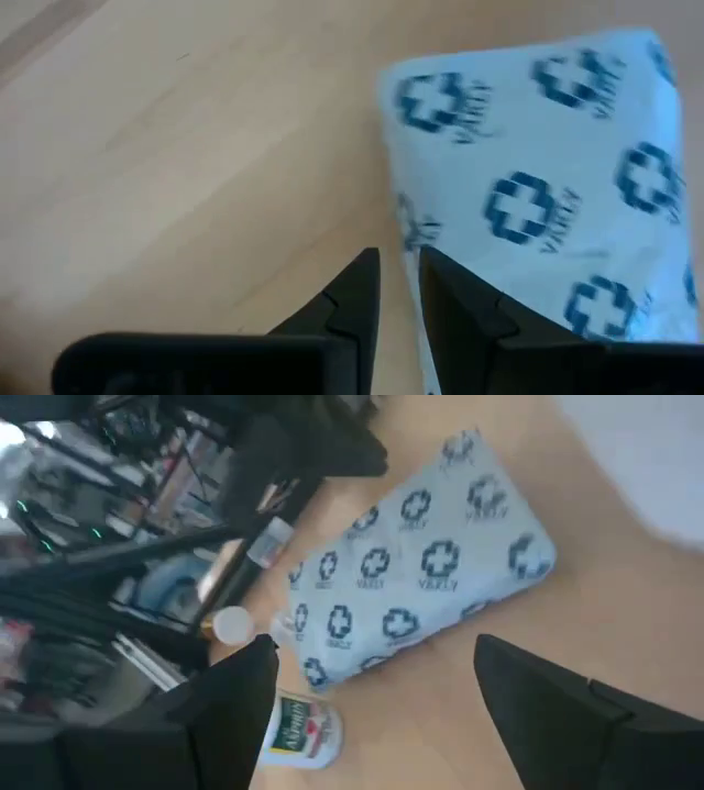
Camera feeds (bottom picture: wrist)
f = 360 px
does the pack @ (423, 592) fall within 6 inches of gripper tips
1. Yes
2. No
1.
